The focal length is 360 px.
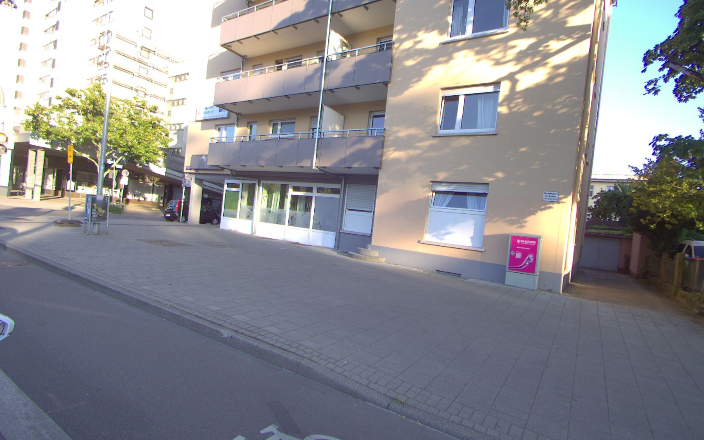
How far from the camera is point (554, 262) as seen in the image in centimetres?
918

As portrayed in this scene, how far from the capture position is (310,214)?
52.4ft

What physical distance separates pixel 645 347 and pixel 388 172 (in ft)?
26.4

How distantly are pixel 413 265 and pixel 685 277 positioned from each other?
952 centimetres

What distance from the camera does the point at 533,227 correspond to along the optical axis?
31.2 ft

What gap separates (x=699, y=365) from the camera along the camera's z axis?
4895 mm

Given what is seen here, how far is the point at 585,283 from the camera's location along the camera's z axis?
44.0ft

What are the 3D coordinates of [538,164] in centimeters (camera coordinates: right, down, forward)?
(484, -166, 948)

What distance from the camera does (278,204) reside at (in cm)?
1756

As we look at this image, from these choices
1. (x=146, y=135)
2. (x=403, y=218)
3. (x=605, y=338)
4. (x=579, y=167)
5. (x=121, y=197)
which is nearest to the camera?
(x=605, y=338)

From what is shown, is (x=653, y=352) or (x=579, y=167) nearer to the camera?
(x=653, y=352)

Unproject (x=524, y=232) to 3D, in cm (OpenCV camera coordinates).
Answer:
(453, 7, 960)

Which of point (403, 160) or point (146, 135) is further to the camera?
point (146, 135)

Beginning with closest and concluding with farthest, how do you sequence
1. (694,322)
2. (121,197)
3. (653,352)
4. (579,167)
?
1. (653,352)
2. (694,322)
3. (579,167)
4. (121,197)

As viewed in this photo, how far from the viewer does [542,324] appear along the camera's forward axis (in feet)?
20.1

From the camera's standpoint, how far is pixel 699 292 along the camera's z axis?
10.1m

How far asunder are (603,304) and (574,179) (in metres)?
2.99

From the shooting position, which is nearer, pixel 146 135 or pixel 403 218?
pixel 403 218

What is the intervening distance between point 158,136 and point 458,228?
30.3m

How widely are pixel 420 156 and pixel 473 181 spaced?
1.89m

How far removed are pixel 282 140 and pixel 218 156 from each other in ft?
10.2

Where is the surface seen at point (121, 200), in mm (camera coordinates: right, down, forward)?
(-26457, -3261, 41255)

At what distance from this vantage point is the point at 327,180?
15.4 metres
